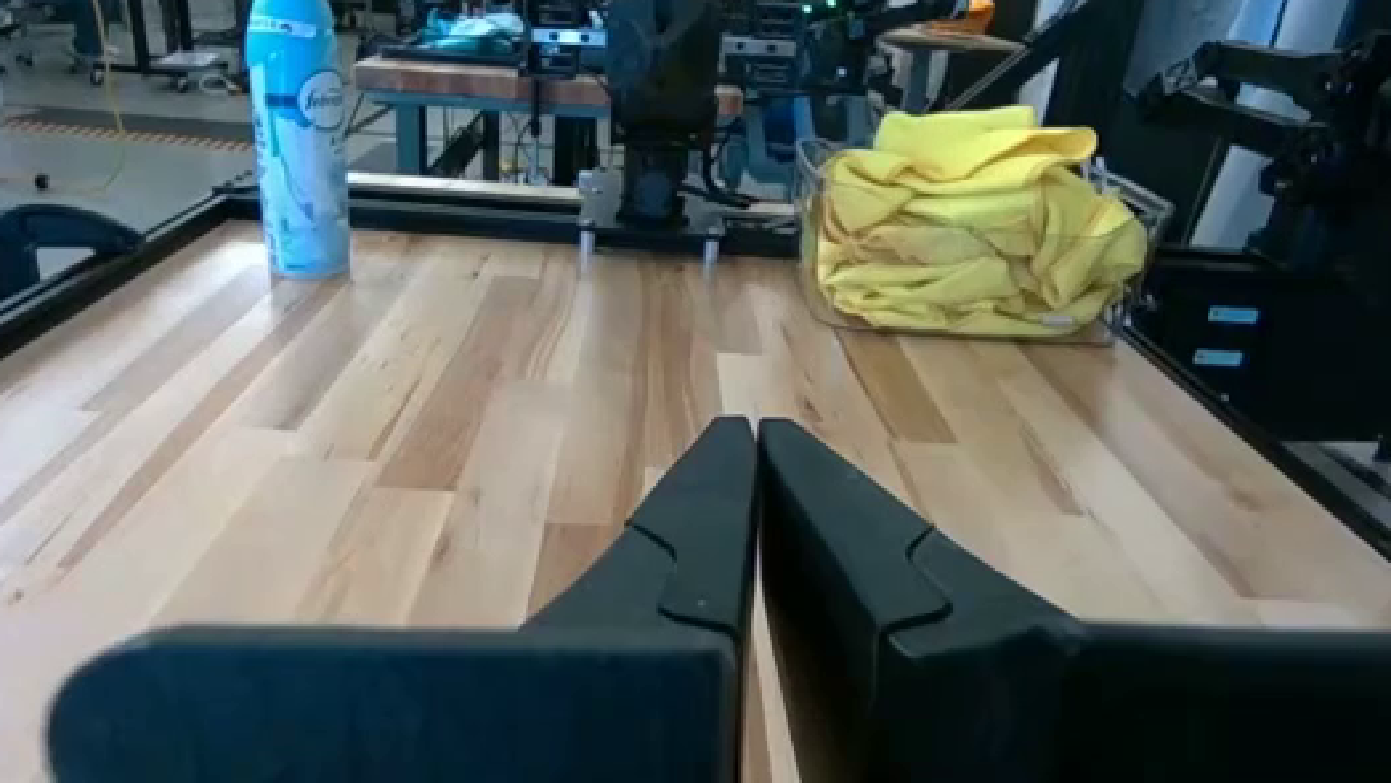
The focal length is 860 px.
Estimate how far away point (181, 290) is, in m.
0.590
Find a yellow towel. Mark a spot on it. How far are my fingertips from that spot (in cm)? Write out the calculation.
Where the fingertips would meet: at (762, 463), depth ~ 11.0 cm
Yellow towel: at (975, 242), depth ~ 59.8 cm
Forward = object depth - fingertip depth = 59.8 - 11.0 = 48.8 cm
Right of the fingertips ~ 19.4 cm
Down from the fingertips ~ -6.8 cm
Distance = sqrt(forward**2 + right**2 + down**2) = sqrt(48.8**2 + 19.4**2 + (-6.8)**2) = 53.0 cm
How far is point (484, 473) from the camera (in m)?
0.419
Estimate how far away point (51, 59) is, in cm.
468.2
